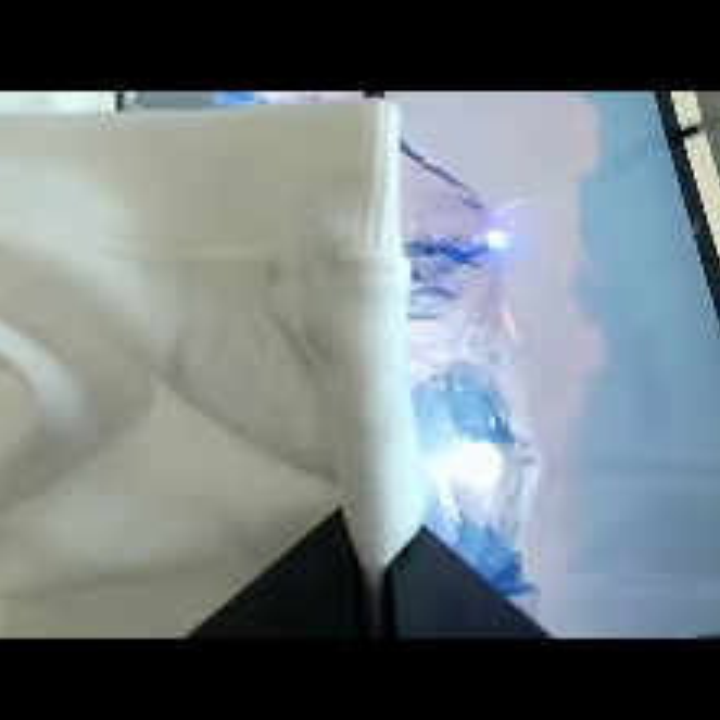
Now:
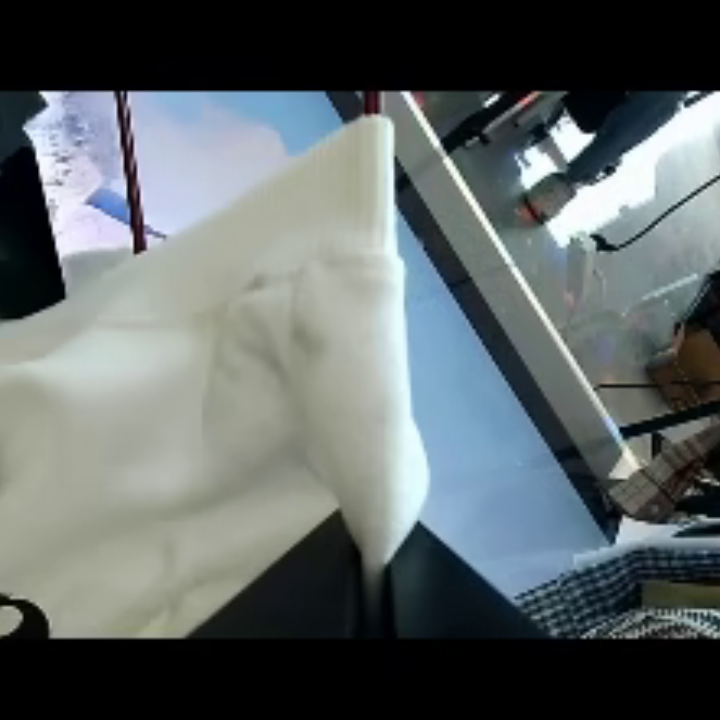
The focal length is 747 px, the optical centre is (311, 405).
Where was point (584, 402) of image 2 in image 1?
out of view
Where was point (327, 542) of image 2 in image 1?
on the gripper
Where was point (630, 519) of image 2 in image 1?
out of view
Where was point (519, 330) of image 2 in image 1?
out of view
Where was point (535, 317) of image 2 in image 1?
out of view
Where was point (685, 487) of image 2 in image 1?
out of view
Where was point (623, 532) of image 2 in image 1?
out of view
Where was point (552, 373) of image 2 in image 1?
out of view
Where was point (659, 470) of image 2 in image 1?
out of view
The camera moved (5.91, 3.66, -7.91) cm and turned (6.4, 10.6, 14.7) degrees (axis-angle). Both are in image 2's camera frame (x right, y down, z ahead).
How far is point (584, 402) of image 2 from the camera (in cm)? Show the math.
Match in image 1: out of view, so can't triangulate
Depth by eye ~ 87.4 cm
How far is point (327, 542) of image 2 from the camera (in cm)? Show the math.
Match in image 1: it moves with the camera, so can't triangulate
Depth by eye ~ 13.6 cm
